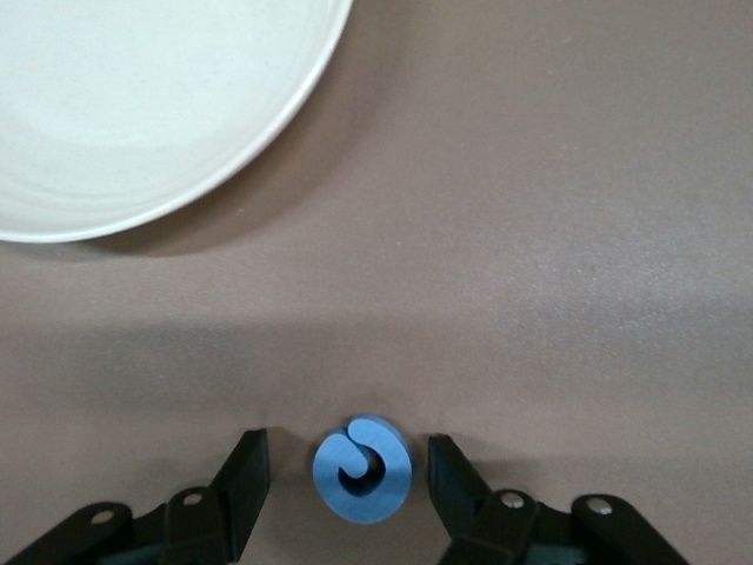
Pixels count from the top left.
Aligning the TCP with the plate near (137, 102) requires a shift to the left.
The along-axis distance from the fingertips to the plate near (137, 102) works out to 2.0 centimetres.
